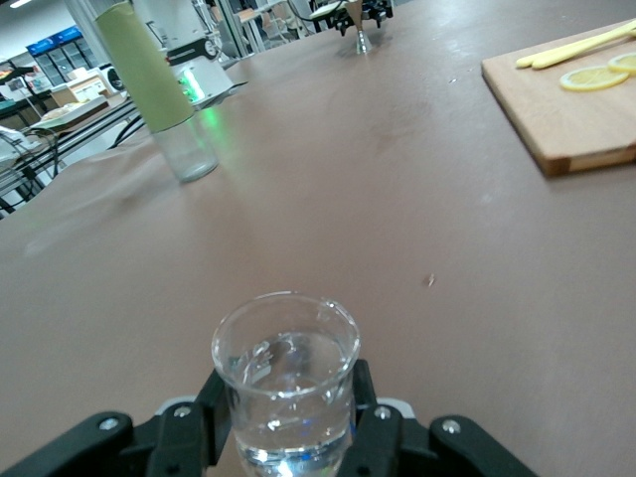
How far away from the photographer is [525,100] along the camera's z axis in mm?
401

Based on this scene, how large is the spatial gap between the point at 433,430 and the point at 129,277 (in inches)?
14.63

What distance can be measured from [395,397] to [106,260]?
0.38m

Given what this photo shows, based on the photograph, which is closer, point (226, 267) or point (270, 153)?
point (226, 267)

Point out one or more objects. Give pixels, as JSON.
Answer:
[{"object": "clear liquid", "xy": [289, 384]}]

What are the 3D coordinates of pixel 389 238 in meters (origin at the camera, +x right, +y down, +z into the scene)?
(0.056, -0.002, 0.314)

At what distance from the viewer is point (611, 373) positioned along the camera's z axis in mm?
178

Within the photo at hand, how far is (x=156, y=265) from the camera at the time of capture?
0.40 metres

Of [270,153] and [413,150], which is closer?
[413,150]

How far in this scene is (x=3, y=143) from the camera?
136.4 cm

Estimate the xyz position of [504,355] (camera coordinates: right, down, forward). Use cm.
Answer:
(9.7, 6.1, 20.1)

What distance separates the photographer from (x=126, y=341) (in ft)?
1.03

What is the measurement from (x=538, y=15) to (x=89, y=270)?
2.846 ft

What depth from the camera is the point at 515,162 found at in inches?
13.58

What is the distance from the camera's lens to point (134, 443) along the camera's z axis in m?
0.11

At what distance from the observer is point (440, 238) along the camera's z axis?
293 mm

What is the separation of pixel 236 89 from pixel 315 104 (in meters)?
0.48

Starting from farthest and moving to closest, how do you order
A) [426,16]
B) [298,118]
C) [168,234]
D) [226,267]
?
1. [426,16]
2. [298,118]
3. [168,234]
4. [226,267]
